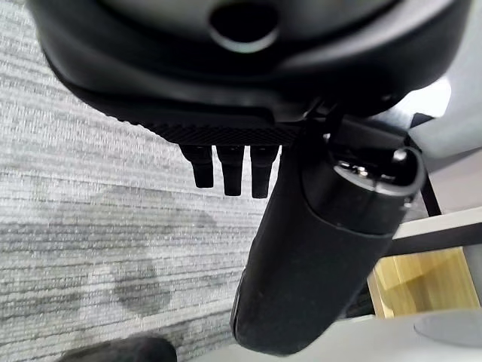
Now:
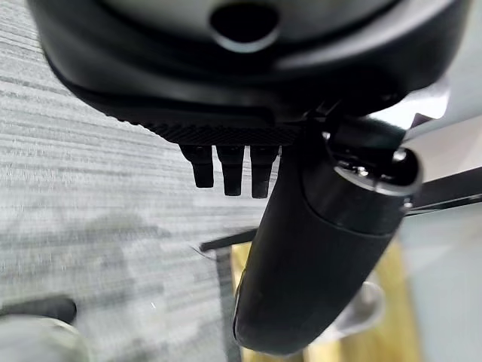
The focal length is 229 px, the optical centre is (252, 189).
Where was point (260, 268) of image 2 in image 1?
on the gripper
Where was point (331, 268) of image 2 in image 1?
on the gripper
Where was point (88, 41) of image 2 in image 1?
on the gripper
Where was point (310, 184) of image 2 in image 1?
on the gripper
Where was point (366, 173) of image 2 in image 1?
on the gripper
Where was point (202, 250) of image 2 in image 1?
hidden
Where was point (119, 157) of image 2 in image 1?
hidden
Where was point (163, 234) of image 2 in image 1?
hidden
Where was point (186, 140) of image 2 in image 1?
on the gripper
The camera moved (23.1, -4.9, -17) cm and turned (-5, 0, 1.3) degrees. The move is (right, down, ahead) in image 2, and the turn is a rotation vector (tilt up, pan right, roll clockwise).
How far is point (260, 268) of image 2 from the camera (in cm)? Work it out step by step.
Match in image 1: it moves with the camera, so can't triangulate
Depth ≈ 6.5 cm
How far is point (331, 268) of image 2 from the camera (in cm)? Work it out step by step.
Match in image 1: it moves with the camera, so can't triangulate
Depth ≈ 5.6 cm
